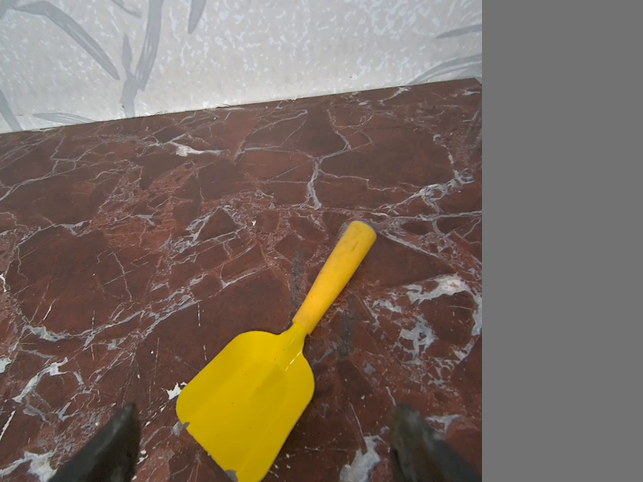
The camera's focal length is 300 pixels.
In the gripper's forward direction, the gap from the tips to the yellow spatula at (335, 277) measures 143 mm.
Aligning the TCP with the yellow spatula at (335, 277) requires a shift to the right.
